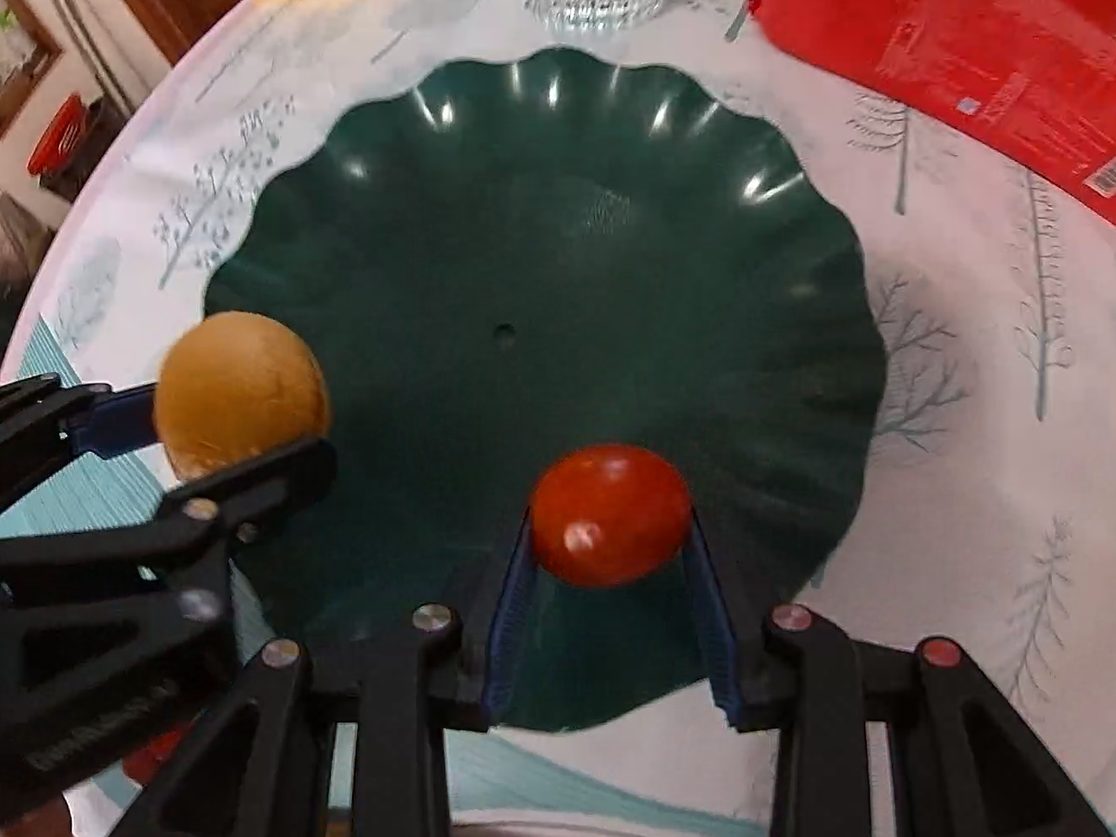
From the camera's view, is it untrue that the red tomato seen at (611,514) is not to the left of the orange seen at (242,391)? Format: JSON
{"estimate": "no"}
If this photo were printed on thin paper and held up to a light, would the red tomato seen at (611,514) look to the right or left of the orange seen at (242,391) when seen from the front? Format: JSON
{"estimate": "right"}
